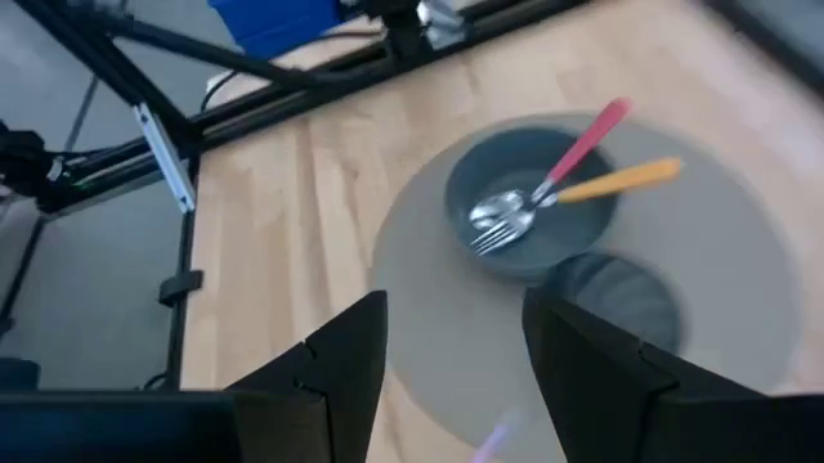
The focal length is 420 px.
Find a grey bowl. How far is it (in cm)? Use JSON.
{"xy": [505, 165], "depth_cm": 42.8}
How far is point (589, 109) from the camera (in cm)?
49.1
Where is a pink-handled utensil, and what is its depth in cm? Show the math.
Location: (616, 109)
Endpoints: (532, 198), (627, 99)
Apparent size = sqrt((627 - 532)^2 + (198 - 99)^2) = 137 px
Real size ≈ 12.5 cm
Depth = focal length * real size / apparent size = 420 * 12.5 / 137 = 38.3 cm
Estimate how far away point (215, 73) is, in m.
0.740
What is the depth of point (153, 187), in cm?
65.7
